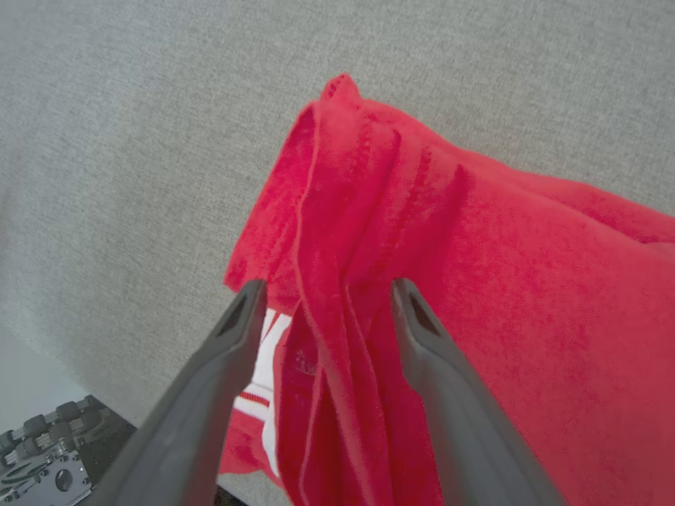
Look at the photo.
Prompt: need distance the spot at pixel column 667, row 81 to the spot at pixel column 13, row 287
In m, please.
Response: About 0.361 metres.

Prompt: Between the spot at pixel column 667, row 81 and the spot at pixel column 10, row 42, which is further from where the shot was taken?
Response: The spot at pixel column 10, row 42.

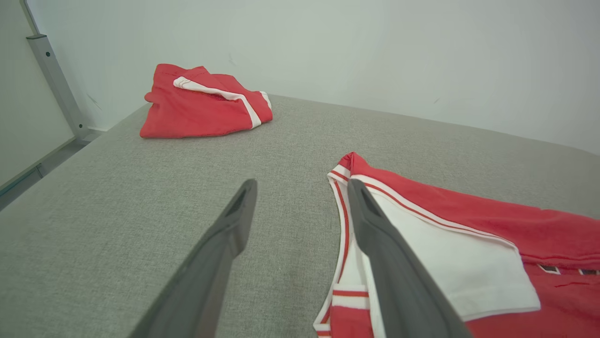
Prompt: need distance the spot at pixel column 292, row 180 to the spot at pixel column 62, row 174
In m, please.
Response: About 0.257 metres.

Prompt: Between the spot at pixel column 157, row 99 and the spot at pixel column 62, row 174, which is further from where the shot was taken?
Response: The spot at pixel column 157, row 99.

